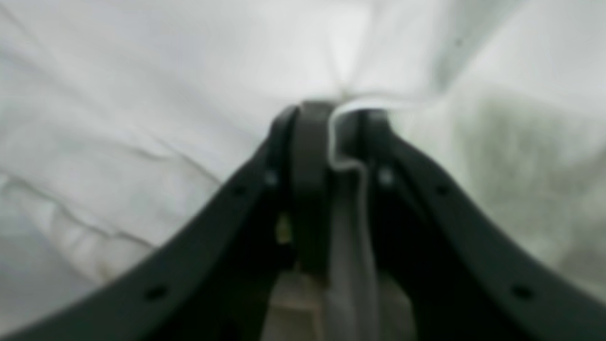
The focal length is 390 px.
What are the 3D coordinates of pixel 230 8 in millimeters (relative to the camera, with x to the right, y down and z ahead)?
(-24, -54, 129)

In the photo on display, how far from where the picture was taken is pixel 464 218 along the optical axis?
0.072 metres

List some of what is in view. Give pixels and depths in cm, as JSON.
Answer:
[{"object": "T-shirt", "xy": [172, 41], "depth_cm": 13.1}]

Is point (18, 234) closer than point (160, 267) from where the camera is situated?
No

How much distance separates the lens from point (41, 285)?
0.136m

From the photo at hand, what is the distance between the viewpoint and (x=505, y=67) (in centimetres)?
11.1

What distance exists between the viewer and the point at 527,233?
0.348ft

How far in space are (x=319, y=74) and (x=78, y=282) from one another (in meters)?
0.102

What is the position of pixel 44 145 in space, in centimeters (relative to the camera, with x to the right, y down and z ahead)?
(-8.5, -0.9, 13.8)

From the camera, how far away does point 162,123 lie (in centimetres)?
12.9

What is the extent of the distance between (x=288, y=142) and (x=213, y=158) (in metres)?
0.038

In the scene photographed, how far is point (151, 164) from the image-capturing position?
0.130 metres

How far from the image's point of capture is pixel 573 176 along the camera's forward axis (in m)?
0.105

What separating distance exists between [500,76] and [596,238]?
5.3 centimetres

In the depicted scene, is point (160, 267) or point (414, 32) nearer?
point (160, 267)

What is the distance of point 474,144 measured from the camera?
11.1cm
